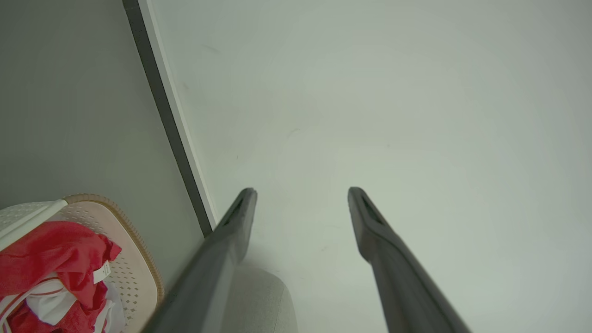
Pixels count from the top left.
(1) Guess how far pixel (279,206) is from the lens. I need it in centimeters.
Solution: 72.2 cm
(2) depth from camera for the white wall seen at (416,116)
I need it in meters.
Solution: 0.534 m
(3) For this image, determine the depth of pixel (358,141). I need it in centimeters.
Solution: 58.4 cm
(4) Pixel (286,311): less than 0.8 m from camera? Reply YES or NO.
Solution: YES
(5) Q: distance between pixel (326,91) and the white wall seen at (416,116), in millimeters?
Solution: 222 mm
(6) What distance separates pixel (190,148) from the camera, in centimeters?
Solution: 66.1 cm
